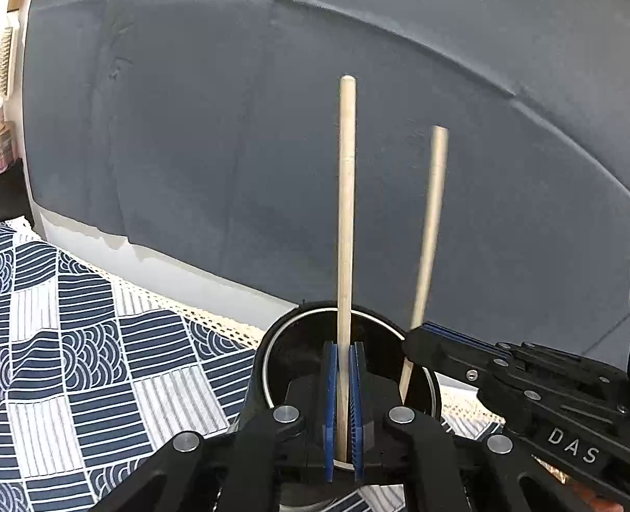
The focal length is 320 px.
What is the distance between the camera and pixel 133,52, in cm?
about 22.4 cm
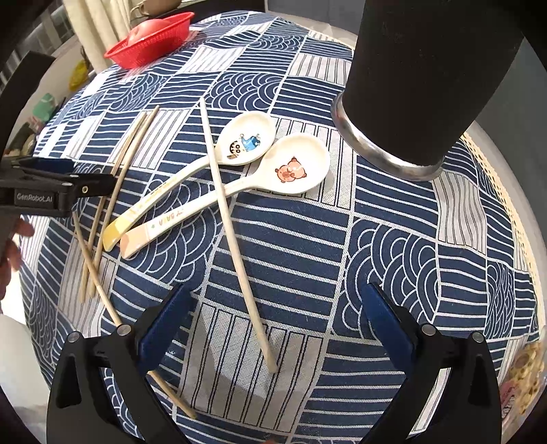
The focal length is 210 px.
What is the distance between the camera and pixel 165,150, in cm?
about 14.9 cm
